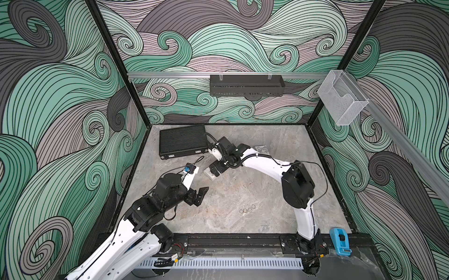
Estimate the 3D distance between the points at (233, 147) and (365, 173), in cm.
64.9
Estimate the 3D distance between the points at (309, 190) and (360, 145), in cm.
51.8
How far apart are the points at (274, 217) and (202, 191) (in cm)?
43.4
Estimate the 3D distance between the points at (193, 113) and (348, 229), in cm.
109.6
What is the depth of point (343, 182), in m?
0.94
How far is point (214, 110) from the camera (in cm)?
120.0
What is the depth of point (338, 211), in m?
0.85
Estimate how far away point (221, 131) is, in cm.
120.6
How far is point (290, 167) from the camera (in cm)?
53.4
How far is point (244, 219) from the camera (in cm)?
82.4
